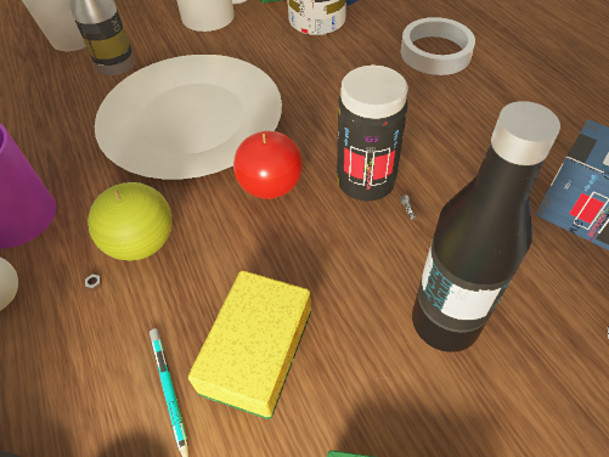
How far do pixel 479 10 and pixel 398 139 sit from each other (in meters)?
0.39

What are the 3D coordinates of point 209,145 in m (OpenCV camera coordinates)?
(-0.106, -0.094, 0.566)

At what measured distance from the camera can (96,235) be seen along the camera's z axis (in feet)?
1.46

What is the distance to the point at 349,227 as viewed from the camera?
0.50 meters

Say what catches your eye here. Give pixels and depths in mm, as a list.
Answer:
- bottle (99, 22): 591 mm

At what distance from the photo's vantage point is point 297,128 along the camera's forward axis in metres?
0.58

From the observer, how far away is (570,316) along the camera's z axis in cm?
43.3

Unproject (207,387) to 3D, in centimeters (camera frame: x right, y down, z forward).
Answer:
(-7.1, 11.6, 37.8)

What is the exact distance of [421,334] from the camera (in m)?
0.42

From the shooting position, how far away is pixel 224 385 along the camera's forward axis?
0.37 meters

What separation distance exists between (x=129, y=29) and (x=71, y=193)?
0.30 meters

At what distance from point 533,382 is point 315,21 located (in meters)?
0.51

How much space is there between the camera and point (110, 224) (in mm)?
436

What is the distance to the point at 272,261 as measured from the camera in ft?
1.57

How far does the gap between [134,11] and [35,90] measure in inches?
7.75
